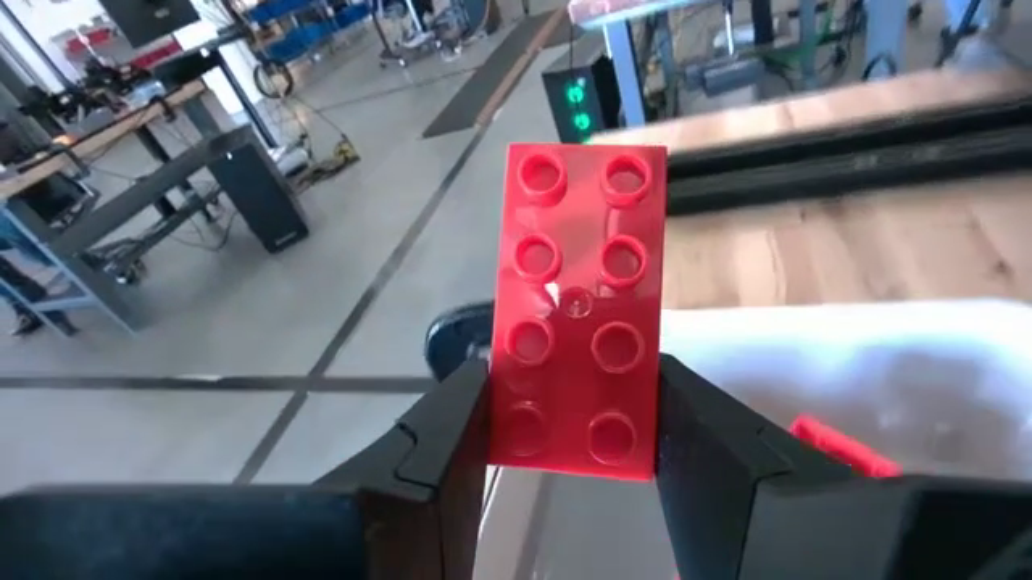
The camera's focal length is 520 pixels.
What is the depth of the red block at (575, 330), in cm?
9.5
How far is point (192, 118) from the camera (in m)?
3.217
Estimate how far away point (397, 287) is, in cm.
219.6
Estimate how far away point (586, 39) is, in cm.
232.0
